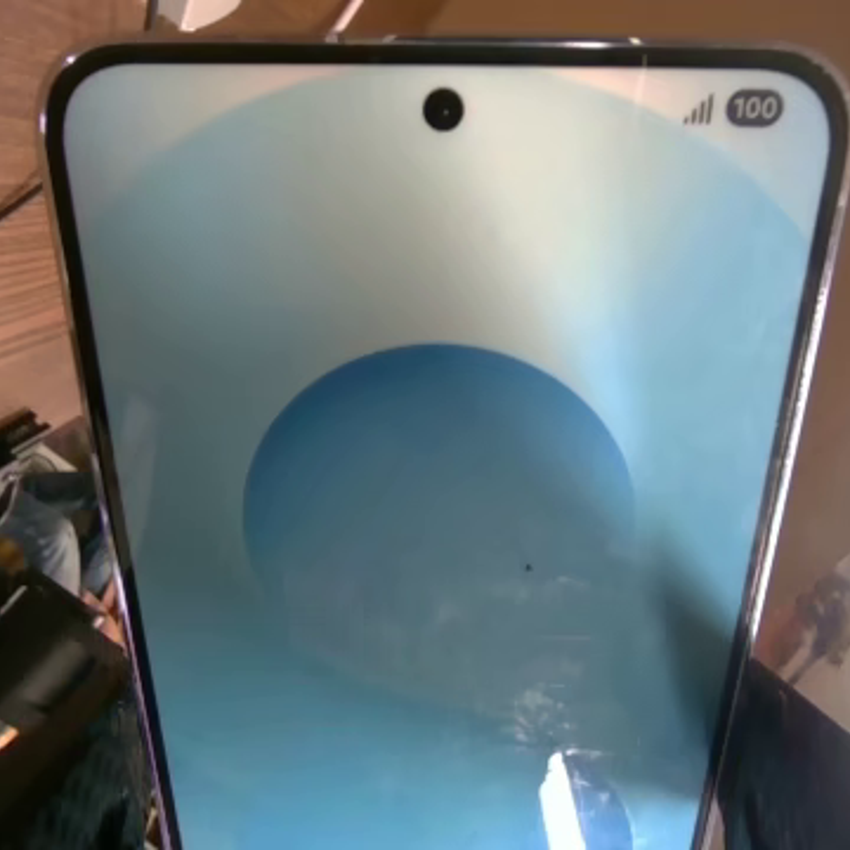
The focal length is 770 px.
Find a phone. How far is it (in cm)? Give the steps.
Pixel: (447, 258)
Endpoints: (97, 446), (792, 446)
Apparent size = 792 - 97 = 695 px
Physical size: about 6.8 cm
Depth = focal length * physical size / apparent size = 770 * 6.8 / 695 = 7.5 cm
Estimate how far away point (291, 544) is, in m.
0.08
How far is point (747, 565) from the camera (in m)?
0.08
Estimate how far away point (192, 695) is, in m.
0.09
